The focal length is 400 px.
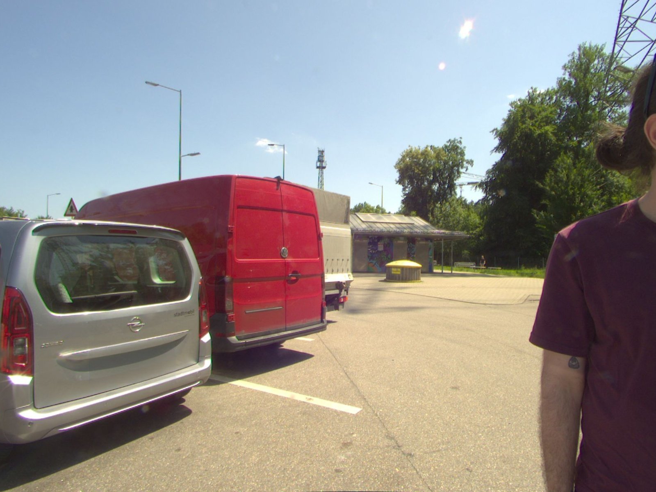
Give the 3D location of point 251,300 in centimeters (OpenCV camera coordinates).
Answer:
(-96, 67, 513)

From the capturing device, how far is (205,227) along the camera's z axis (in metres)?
5.26

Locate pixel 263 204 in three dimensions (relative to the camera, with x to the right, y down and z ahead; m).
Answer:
(-0.85, -0.52, 5.35)

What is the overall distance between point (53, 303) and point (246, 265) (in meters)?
2.37

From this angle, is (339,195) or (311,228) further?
(339,195)

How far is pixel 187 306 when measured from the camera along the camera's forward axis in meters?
3.86

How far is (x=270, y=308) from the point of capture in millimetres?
5346

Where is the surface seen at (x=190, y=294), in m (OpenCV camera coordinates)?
(-1.32, 0.46, 3.96)

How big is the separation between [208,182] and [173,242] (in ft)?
5.42

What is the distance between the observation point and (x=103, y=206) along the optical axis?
7.18 metres

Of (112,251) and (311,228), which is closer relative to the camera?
(112,251)

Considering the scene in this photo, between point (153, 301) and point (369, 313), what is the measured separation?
309 inches

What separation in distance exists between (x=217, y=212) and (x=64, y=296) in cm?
222

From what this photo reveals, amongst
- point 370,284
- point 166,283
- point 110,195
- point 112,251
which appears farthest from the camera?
point 370,284

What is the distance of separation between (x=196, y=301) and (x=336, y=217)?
5.54 metres

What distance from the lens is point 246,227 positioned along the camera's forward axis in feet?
17.0

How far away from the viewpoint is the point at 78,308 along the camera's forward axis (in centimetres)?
301

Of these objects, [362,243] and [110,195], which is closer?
[110,195]

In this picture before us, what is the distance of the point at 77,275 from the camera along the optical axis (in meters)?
3.16

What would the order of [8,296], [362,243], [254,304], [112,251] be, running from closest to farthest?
[8,296]
[112,251]
[254,304]
[362,243]

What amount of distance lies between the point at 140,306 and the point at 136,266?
93cm

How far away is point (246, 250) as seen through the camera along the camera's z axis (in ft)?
16.8

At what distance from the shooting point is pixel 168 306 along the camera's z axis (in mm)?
3690
